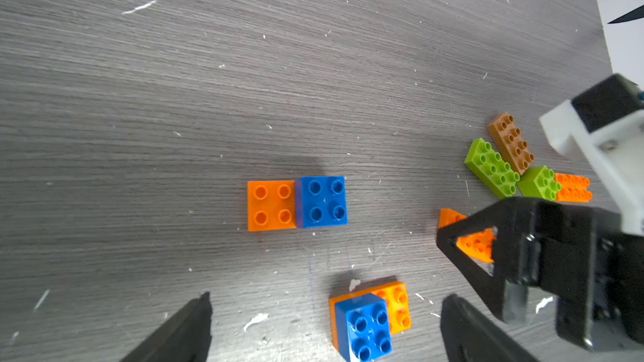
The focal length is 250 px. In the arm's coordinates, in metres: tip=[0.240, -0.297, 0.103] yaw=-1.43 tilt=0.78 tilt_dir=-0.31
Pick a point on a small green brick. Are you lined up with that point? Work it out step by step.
Small green brick: pixel (491, 168)
Where the gripper would land if it went straight down: (269, 277)
Gap right in the picture ≈ 0.218 m
Gap up in the picture ≈ 0.087 m
Picture right, in the arm's axes = (cos(yaw), sin(yaw)) = (cos(-1.43), sin(-1.43)) = (0.140, -0.990)
Picture up, in the arm's axes = (-sin(yaw), cos(yaw)) = (0.990, 0.140)
Move = gap right · picture right + gap up · picture up = 0.218 · (0.140, -0.990) + 0.087 · (0.990, 0.140) = (0.117, -0.204) m
Goal = tip + move = (0.240, -0.297) + (0.117, -0.204) = (0.357, -0.501) m
Length of the move = √(0.117² + (-0.204)²) = 0.235 m
Lined up (within 0.02 m)? 0.235 ≥ 0.02, so no
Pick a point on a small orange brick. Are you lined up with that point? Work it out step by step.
Small orange brick: pixel (272, 200)
Where the gripper would land if it went straight down: (269, 277)
Gap right in the picture ≈ -0.002 m
Gap up in the picture ≈ 0.049 m
Picture right, in the arm's axes = (cos(yaw), sin(yaw)) = (cos(-1.43), sin(-1.43)) = (0.140, -0.990)
Picture up, in the arm's axes = (-sin(yaw), cos(yaw)) = (0.990, 0.140)
Move = gap right · picture right + gap up · picture up = -0.002 · (0.140, -0.990) + 0.049 · (0.990, 0.140) = (0.048, 0.009) m
Goal = tip + move = (0.240, -0.297) + (0.048, 0.009) = (0.288, -0.288) m
Length of the move = √(0.048² + 0.009²) = 0.049 m
Lined up (within 0.02 m)? 0.049 ≥ 0.02, so no
